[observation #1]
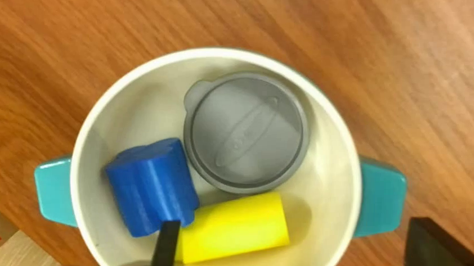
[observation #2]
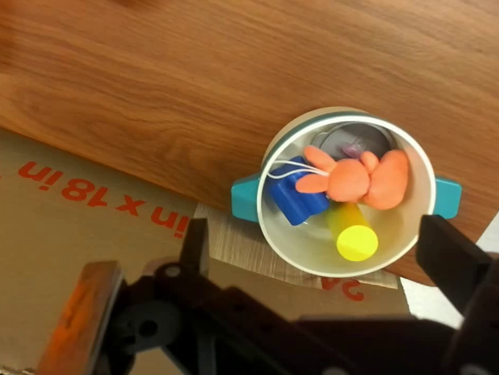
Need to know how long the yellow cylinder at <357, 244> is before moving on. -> Approx. 47 millimeters.
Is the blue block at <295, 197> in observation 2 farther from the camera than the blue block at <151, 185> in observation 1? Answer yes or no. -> Yes.
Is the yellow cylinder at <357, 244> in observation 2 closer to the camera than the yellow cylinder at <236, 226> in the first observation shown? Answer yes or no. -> No.
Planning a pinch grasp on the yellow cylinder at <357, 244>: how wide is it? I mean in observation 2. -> Approx. 28 millimeters.
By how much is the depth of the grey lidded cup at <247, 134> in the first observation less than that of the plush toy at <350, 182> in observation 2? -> 69 millimeters.
